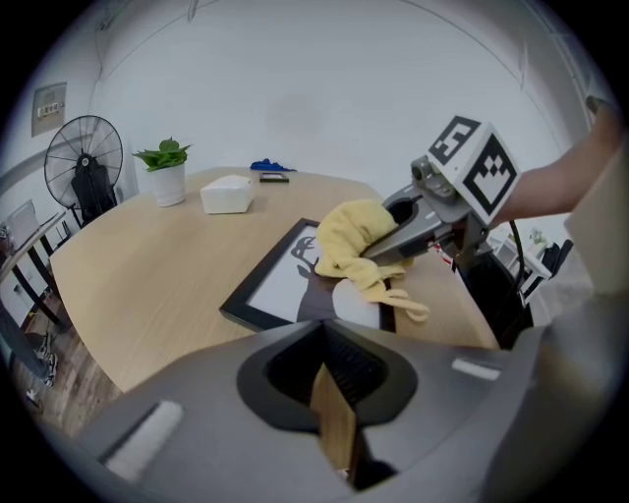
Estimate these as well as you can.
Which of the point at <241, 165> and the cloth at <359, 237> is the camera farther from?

the point at <241, 165>

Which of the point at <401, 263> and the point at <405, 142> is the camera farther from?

the point at <405, 142>

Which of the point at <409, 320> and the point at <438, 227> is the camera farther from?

the point at <409, 320>

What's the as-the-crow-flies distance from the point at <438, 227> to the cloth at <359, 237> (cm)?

8.1 cm

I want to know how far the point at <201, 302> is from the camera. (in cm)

12.2 cm

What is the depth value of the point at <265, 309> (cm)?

12.3 cm

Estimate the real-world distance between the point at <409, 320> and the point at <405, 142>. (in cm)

96.3 cm

